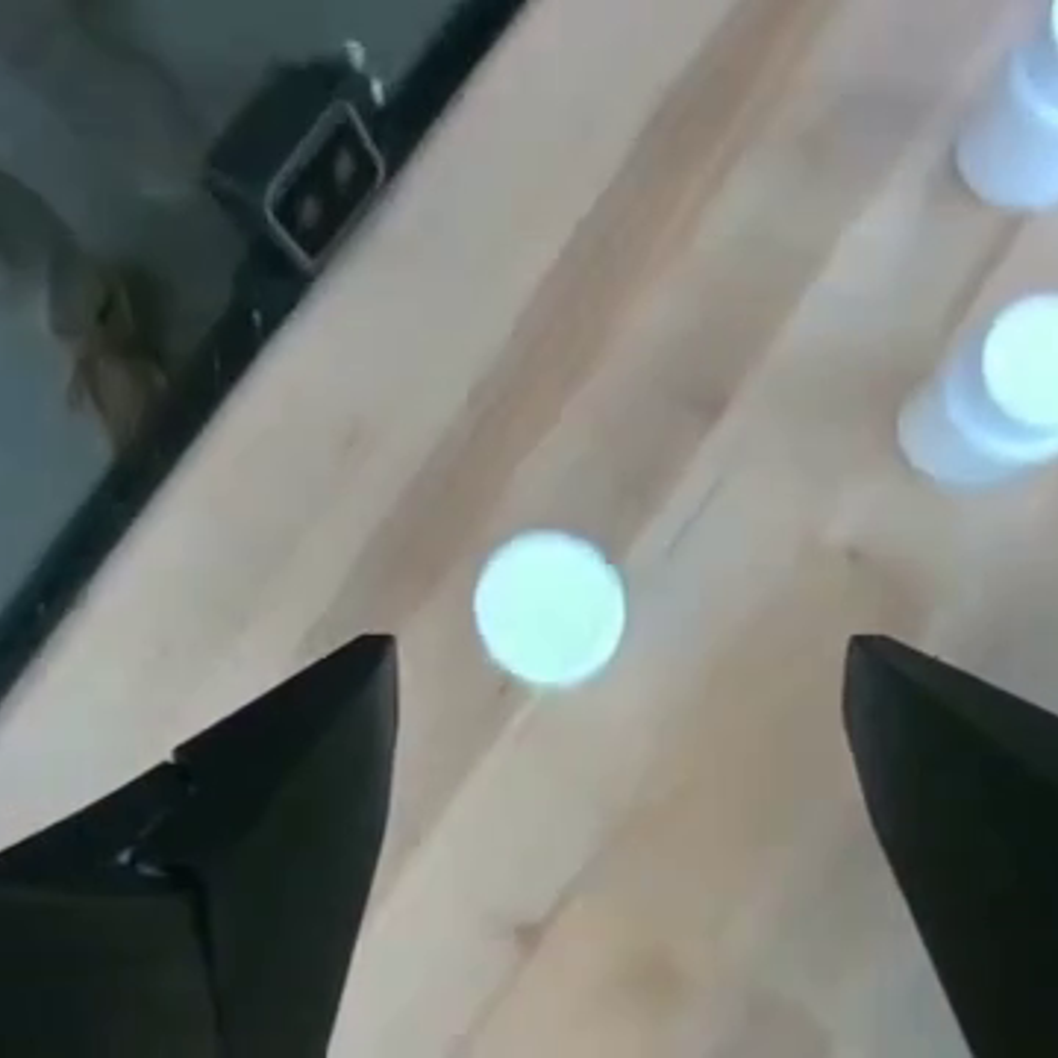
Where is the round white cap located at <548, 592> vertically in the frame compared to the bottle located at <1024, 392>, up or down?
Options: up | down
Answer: down
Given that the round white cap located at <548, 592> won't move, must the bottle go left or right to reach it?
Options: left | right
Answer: left
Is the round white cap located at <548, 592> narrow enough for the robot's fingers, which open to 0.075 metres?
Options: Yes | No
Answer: Yes
